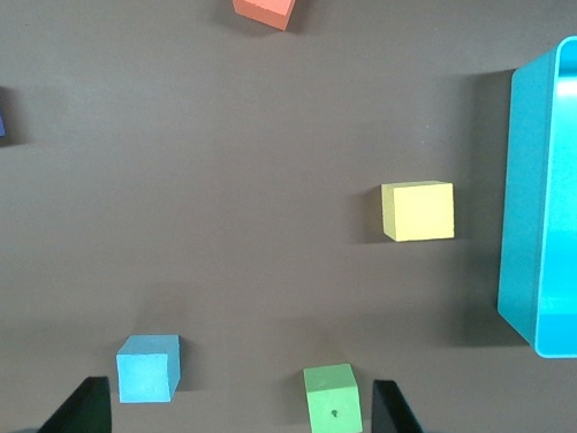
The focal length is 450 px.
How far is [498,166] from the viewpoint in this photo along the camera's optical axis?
54.4cm

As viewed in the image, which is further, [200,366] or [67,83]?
[200,366]

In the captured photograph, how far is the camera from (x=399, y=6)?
0.517 metres

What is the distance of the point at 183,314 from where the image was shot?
0.557 meters

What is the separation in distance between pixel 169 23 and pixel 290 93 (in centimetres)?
16.0

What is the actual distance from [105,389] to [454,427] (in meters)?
0.569

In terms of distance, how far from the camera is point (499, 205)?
550mm

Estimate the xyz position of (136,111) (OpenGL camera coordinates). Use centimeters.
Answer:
(-18.0, 12.4, -52.4)

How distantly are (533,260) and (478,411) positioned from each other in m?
0.242

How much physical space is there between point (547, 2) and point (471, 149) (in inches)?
7.19

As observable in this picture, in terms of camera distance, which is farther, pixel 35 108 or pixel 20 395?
pixel 20 395

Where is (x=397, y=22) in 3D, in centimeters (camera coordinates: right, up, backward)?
(12.5, 22.3, -51.9)

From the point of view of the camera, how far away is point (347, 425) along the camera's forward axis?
1.698ft

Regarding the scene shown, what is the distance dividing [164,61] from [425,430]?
0.571 meters

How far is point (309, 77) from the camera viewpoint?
0.524 meters

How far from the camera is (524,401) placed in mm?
586

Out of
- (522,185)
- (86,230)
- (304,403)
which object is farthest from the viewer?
(304,403)

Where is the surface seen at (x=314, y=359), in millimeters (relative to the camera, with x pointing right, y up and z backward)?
(34, -185, -569)

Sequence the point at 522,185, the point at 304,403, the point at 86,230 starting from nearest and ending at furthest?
the point at 522,185 → the point at 86,230 → the point at 304,403

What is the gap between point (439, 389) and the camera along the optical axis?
0.580m

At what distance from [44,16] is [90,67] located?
0.249 ft

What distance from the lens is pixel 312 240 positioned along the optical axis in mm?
549

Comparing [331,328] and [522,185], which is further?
[331,328]
